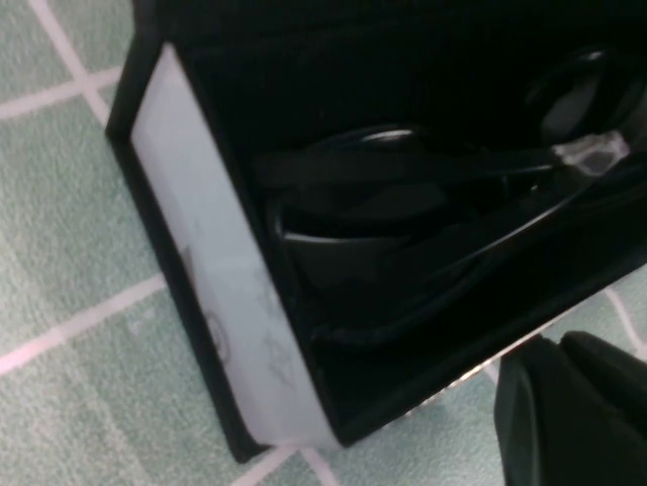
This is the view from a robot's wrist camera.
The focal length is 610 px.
Which of the spot at column 545, row 305 and the spot at column 419, row 455 is at the greater distance from the camera? Reply in plain English.
I'd go with the spot at column 419, row 455.
What's the as-the-crow-flies distance from the spot at column 18, row 230 to the spot at column 545, row 305? Reply in plain English.
Looks like 98 mm.
Compute the depth of the spot at column 89, row 448 in camera coordinates. Reply in plain English.
That's 109 mm.
Would you say the spot at column 115, row 139 is behind the spot at column 616, row 366, depth-wise, from the camera's view? Return a boolean.
True
What's the as-the-crow-flies distance from the spot at column 105, row 248 to the spot at column 115, row 139? Reply in plain English.
Best guess: 22 mm.
Between the spot at column 89, row 448 and the spot at column 419, row 455, how far is it? Reply in plain English.
Approximately 69 mm.
Give the depth of the spot at column 18, row 230 relative to the camera. Reply in plain English.
Estimated at 114 mm.
Quick one: depth of the spot at column 105, row 248? Reply in plain English.
Somewhere near 120 mm.
